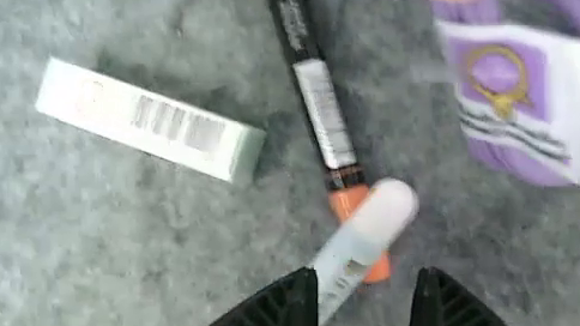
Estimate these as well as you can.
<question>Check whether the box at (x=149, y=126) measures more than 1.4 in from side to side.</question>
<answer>No.</answer>
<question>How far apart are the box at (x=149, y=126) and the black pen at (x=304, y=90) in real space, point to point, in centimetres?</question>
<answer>Roughly 4.2 cm.</answer>
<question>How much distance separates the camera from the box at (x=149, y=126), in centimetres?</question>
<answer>Roughly 14.3 cm.</answer>
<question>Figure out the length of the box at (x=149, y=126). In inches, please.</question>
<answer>Roughly 2.4 in.</answer>
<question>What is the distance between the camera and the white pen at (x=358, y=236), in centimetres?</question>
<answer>Roughly 13.3 cm.</answer>
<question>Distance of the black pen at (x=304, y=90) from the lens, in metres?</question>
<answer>Roughly 0.143 m.</answer>
